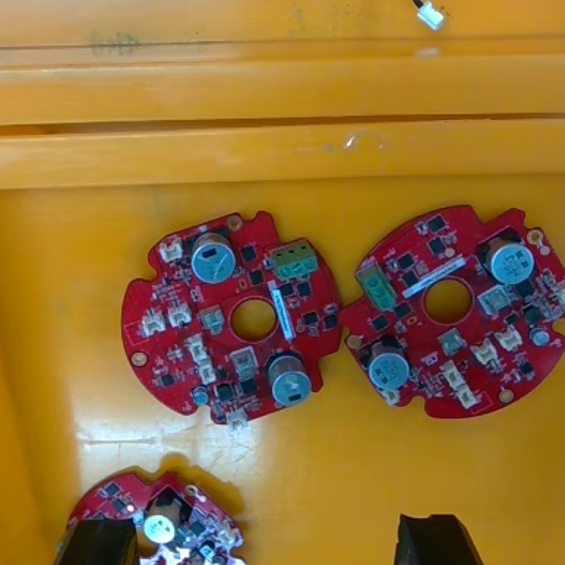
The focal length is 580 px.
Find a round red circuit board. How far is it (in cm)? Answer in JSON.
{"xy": [182, 338], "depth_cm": 23.7}
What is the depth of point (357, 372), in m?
0.259
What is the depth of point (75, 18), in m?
0.206
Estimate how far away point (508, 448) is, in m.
0.276
